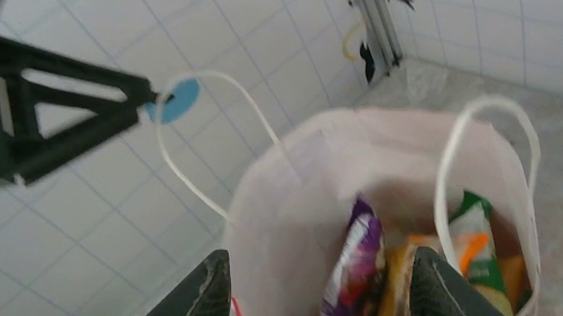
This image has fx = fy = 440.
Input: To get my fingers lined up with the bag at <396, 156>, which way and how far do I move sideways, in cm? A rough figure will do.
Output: right by 7 cm
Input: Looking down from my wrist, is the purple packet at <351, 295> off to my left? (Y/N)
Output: N
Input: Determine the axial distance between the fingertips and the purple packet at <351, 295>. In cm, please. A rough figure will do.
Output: approx. 15 cm
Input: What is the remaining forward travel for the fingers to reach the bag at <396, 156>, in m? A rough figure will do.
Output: approx. 0.25 m
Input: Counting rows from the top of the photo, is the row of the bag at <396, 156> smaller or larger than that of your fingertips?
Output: smaller
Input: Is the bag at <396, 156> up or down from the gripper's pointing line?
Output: down
